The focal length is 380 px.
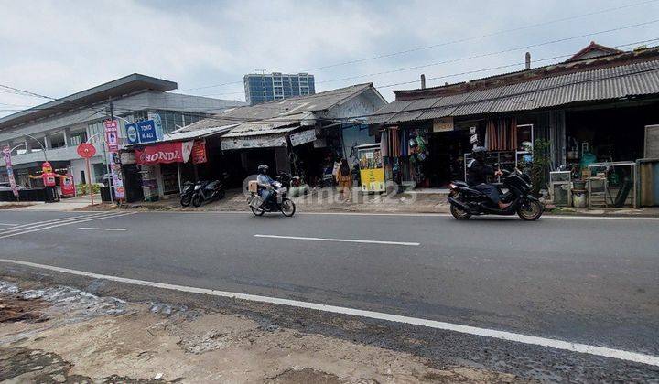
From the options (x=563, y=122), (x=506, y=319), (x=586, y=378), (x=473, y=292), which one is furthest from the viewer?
(x=563, y=122)

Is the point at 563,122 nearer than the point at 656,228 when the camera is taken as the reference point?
No

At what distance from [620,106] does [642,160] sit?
4.17m

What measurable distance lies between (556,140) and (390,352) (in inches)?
508

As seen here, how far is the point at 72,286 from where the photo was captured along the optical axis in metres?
6.20

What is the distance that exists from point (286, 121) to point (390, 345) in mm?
15419

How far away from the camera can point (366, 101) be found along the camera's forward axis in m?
23.8

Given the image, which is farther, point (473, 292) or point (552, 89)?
point (552, 89)

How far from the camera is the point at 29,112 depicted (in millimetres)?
44531

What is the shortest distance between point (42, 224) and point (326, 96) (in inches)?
602

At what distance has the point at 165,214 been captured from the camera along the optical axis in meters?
15.6

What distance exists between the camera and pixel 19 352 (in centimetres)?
385

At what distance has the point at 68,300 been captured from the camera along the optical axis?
18.2ft

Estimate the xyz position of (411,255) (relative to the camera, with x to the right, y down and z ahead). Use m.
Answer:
(1.36, 1.06, 6.37)

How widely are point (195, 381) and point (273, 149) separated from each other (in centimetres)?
1934

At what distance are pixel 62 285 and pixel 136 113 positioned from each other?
32761mm

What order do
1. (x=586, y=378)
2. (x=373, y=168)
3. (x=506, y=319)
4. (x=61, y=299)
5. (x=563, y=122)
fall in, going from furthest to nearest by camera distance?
(x=373, y=168), (x=563, y=122), (x=61, y=299), (x=506, y=319), (x=586, y=378)

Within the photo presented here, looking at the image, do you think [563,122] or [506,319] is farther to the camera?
[563,122]

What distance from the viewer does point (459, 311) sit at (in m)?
4.07

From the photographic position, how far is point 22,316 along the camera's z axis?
4984mm

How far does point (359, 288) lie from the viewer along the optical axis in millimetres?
4980

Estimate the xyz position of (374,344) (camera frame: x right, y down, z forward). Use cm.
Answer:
(41, 139, 349)

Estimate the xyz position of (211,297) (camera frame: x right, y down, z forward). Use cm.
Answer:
(-155, 140, 506)
